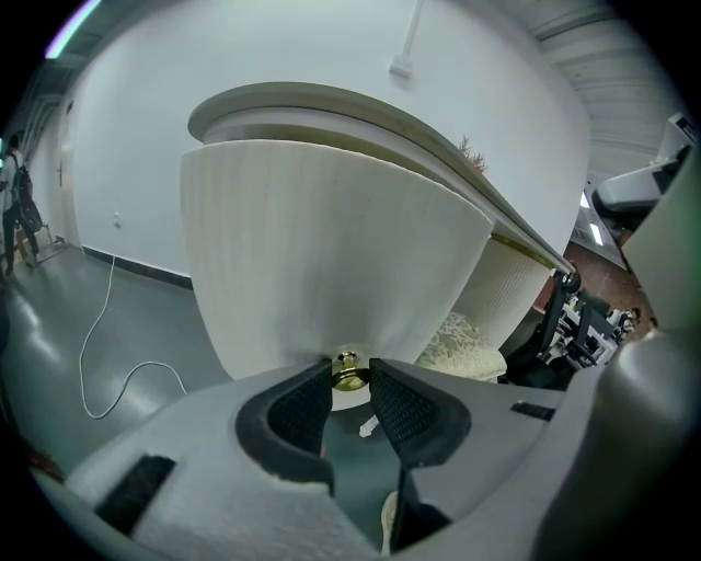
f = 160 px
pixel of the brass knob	(348,370)
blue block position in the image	no blue block in view
